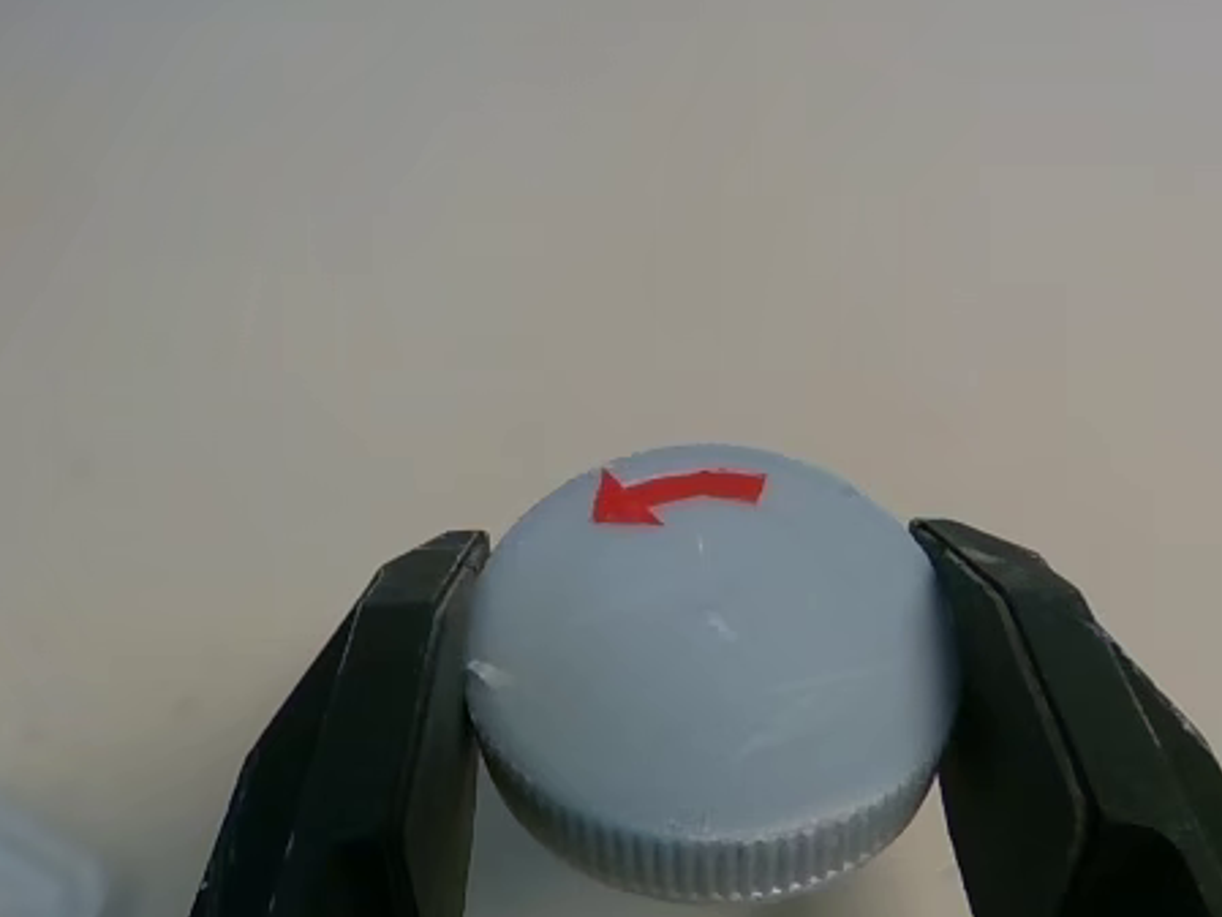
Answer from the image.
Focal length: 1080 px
open gripper how much for the grey cap?
=> The width across the grey cap works out to 0.049 metres.
Give me the depth of the grey cap.
=> From the lens, the grey cap is about 0.103 metres away.
